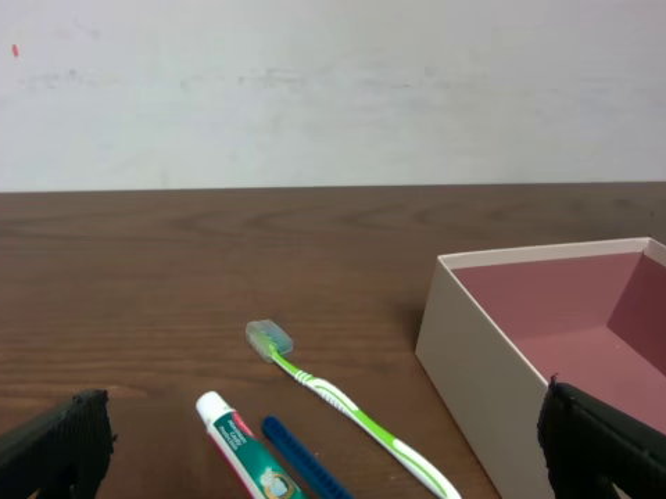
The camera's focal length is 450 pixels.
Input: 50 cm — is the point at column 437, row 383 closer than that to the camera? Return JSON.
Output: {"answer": true}
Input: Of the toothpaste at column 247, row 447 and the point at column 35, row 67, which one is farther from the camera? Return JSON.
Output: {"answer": "point at column 35, row 67"}
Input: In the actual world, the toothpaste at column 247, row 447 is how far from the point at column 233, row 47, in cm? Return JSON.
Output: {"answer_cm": 44.5}
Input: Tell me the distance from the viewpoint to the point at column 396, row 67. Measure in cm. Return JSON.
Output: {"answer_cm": 57.1}
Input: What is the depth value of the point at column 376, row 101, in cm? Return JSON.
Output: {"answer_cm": 59.0}
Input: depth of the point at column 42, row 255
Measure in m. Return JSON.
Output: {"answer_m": 0.439}
